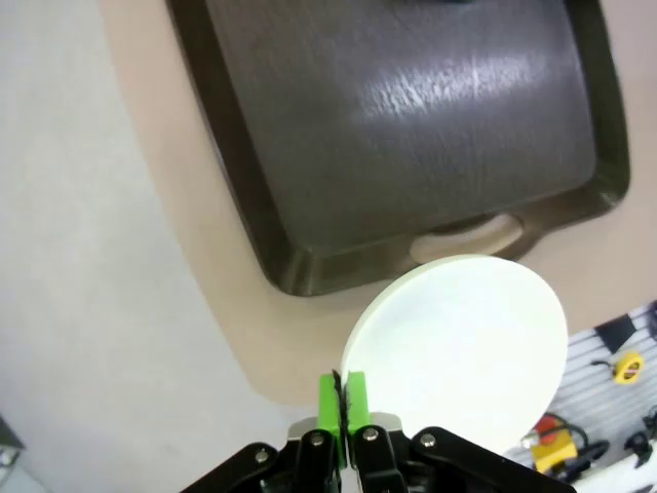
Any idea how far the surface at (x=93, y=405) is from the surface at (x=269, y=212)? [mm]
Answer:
1119
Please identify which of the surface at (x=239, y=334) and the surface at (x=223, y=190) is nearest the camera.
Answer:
surface at (x=223, y=190)
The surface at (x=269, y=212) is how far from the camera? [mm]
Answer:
257
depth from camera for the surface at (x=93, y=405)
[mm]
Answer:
954
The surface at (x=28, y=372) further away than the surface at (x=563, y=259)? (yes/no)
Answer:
Yes.
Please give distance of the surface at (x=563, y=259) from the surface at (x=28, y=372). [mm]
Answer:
1453
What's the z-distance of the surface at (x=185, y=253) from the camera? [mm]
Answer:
280
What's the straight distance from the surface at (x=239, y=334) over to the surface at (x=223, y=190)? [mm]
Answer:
124
